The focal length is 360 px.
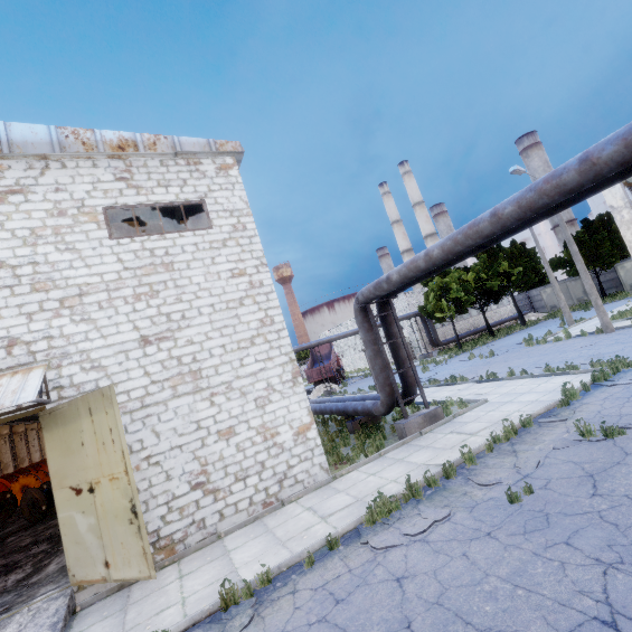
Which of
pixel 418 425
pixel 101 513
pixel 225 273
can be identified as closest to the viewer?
pixel 101 513

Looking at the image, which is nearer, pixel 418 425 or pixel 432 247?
pixel 432 247

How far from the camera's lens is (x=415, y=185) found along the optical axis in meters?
62.9

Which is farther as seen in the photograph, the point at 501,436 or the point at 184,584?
the point at 501,436

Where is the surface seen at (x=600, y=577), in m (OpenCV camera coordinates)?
(3.34, 3.06, 4.18)

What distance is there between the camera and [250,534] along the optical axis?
29.1ft

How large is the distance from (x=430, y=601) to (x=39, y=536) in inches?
620

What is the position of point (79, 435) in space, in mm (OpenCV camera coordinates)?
(-5122, 2590, 8146)

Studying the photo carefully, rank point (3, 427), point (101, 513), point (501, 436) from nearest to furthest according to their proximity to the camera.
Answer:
point (101, 513) < point (501, 436) < point (3, 427)

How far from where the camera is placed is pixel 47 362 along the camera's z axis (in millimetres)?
9059

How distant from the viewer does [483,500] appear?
6712mm

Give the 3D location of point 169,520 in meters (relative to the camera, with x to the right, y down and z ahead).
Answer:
(-3.63, 5.09, 9.31)

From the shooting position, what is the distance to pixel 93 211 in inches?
405

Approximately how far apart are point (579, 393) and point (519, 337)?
22.3 meters

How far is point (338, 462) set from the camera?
39.1 feet

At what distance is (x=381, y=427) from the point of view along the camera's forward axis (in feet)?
46.9

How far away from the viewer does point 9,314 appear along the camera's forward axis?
906 cm

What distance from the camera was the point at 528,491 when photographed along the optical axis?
20.9ft

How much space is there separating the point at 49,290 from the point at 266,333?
574 cm

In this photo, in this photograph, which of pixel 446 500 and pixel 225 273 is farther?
pixel 225 273

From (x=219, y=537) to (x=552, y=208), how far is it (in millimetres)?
10841

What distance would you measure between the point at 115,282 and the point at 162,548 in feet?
22.6

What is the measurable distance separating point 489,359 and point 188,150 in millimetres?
21646
